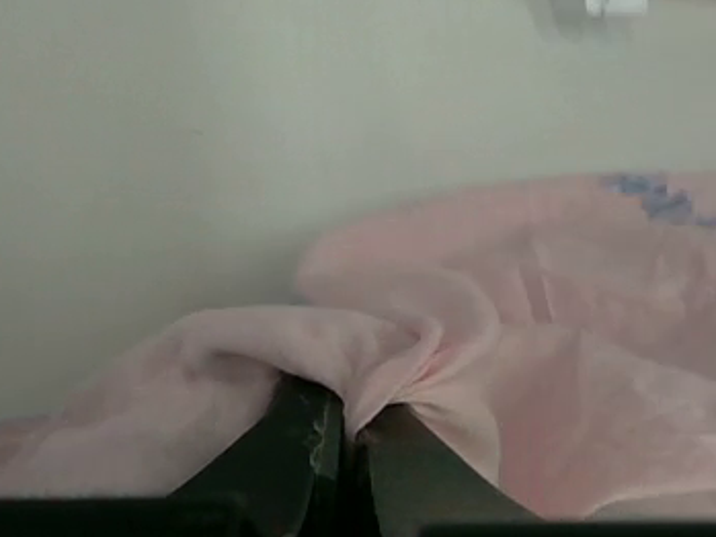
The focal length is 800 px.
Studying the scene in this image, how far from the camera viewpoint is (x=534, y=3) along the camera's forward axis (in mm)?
647

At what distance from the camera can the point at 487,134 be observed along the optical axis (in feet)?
1.930

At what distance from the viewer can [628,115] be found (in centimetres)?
63.6

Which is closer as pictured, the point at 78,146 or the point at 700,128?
the point at 78,146

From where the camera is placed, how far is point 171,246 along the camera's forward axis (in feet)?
1.592

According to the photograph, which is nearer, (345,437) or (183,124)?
(345,437)

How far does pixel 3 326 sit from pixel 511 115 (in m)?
0.381

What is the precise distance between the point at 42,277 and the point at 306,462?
1.332 ft

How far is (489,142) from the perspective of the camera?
0.586 metres

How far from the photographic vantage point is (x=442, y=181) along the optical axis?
56.2cm

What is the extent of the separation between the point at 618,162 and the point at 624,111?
50 mm

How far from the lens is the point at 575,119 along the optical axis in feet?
2.031

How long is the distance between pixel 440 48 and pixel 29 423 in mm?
387

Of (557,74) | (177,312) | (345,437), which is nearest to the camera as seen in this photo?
(345,437)

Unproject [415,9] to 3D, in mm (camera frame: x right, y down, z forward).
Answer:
(44, -198, 609)

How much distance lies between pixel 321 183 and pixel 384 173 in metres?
0.047

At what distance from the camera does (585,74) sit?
2.094ft

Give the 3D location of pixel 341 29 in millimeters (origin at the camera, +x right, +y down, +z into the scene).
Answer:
(-12, -174, 580)

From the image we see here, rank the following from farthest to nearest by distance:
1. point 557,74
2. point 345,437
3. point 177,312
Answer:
point 557,74 → point 177,312 → point 345,437

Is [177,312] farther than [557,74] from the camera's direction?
No

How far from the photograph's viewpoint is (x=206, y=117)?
522mm

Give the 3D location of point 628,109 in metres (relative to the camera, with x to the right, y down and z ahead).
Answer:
(0.215, -0.127, 0.639)

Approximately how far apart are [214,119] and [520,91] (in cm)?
23.8
